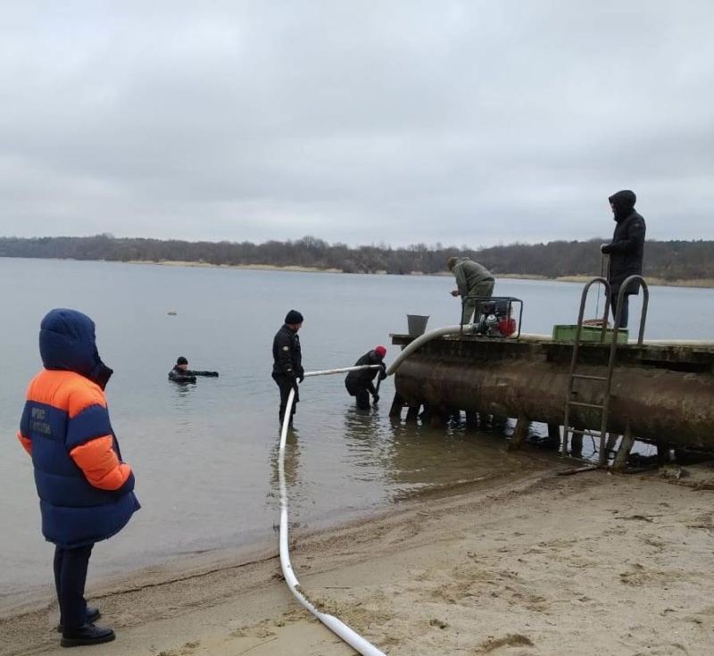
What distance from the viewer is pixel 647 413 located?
29.5ft

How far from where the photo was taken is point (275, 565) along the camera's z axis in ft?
20.6

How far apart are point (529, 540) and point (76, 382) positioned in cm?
422

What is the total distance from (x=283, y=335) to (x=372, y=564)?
6.82m

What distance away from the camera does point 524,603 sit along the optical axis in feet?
15.2

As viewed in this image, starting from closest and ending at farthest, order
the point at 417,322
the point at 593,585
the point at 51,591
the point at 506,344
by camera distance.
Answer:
the point at 593,585 → the point at 51,591 → the point at 506,344 → the point at 417,322

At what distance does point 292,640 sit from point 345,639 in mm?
377

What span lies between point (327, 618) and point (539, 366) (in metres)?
7.20

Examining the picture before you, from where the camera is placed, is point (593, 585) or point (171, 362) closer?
point (593, 585)

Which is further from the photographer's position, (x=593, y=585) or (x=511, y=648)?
(x=593, y=585)

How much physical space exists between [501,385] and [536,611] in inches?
274

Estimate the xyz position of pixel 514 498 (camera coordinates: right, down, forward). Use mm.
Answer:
(1825, 1975, 8242)

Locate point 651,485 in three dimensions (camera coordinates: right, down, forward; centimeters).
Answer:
(348, 186, 841)

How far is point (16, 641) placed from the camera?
4.84 meters

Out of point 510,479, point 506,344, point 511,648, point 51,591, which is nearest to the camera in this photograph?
point 511,648

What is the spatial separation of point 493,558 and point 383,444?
6.50 metres

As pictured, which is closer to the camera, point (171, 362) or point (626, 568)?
point (626, 568)

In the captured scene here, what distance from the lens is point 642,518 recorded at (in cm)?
683

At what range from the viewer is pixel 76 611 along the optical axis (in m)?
4.48

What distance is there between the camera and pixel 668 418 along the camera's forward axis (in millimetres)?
8797

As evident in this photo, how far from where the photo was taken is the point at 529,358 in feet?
36.6

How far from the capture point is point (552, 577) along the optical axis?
16.9 ft

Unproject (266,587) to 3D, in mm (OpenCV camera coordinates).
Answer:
(-717, 2057, 5633)
